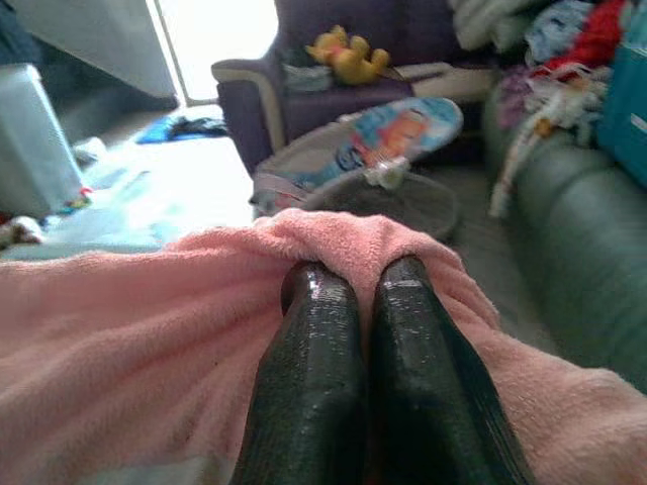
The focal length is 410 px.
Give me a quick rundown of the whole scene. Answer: Two black gripper fingers are pinching a pink fuzzy cloth in the foreground of a cluttered living room. Behind it are a purple sofa with a yellow plush toy on it, a round collapsible-looking item with a colorful cartoon print, and a green couch on the right piled with clothes or fabric. Bright light comes in from an opening at the top left.
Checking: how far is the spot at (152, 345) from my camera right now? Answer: About 9.7 cm from the camera.
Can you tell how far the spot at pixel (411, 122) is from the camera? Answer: It's about 129.0 cm away.
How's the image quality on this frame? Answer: Soft and a bit blurry, with a blown-out bright area at top left
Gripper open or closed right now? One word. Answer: Closed
